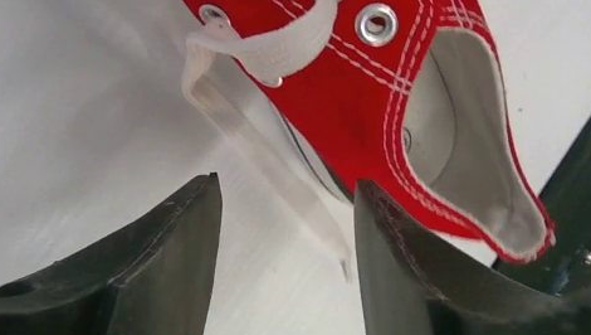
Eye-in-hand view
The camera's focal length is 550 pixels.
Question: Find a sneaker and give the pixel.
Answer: (x=331, y=69)

